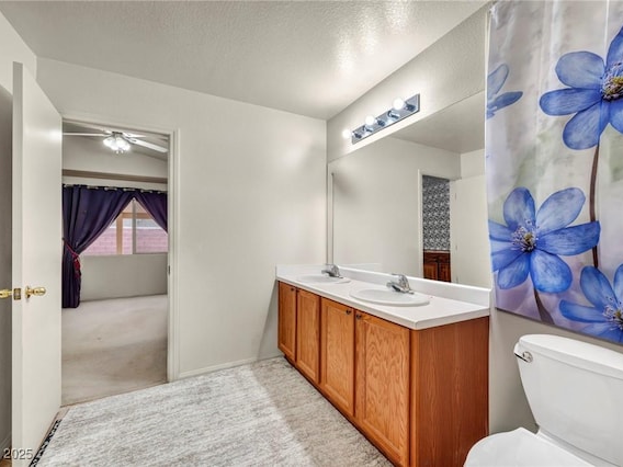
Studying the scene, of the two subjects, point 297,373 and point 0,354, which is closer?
point 0,354

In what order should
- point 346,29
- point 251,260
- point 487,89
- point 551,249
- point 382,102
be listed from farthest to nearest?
point 251,260 > point 382,102 > point 346,29 > point 487,89 > point 551,249

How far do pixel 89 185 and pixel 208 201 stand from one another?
4.05 metres

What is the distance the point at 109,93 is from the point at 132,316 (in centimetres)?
335

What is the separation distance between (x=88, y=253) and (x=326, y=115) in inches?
202

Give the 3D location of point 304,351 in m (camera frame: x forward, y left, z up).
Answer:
(2.27, 0.05, -0.94)

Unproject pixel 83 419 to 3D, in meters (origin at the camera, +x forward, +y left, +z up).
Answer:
(1.89, 1.47, -1.21)

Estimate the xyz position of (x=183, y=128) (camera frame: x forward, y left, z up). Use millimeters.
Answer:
(2402, 1062, 875)

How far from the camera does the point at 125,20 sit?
1.65 meters

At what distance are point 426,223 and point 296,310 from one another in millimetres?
1249

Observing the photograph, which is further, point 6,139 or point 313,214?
point 313,214

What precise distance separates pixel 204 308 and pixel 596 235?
2533 mm

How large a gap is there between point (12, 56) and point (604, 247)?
308 centimetres

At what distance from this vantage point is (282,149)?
9.16 feet

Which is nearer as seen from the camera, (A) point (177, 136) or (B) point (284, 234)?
(A) point (177, 136)

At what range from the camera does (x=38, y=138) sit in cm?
160

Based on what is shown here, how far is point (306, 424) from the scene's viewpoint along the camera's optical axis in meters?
1.77

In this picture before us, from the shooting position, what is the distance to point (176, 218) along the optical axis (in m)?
2.36

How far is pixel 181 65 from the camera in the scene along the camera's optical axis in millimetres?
2076

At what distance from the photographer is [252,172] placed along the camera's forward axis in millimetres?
2658

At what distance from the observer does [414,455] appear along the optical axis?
49.2 inches

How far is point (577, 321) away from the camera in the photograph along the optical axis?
1064 mm

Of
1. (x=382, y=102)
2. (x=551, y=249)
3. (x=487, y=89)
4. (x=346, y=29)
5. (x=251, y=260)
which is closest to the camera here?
(x=551, y=249)
